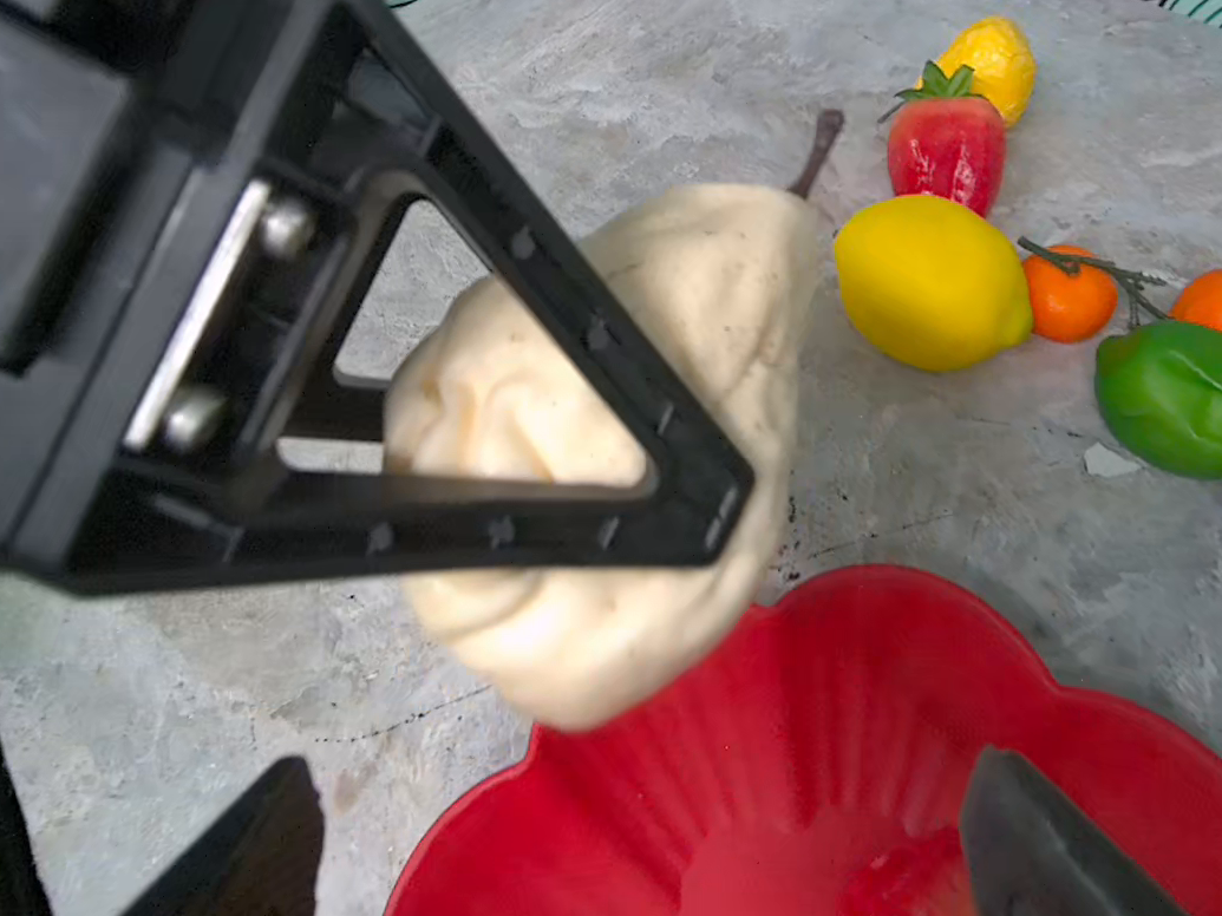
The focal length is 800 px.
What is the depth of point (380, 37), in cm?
7.6
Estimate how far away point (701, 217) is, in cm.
12.5
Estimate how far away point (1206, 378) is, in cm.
30.0
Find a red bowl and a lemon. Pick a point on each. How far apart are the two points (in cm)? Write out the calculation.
Red bowl: at (612, 892), depth ~ 25.0 cm
Lemon: at (927, 268), depth ~ 33.6 cm
Difference across the image ~ 23.1 cm
Depth difference = 33.6 - 25.0 = 8.6 cm
Total distance = sqrt(difference across the image**2 + depth difference**2) = sqrt(23.1**2 + 8.6**2) = 24.6 cm
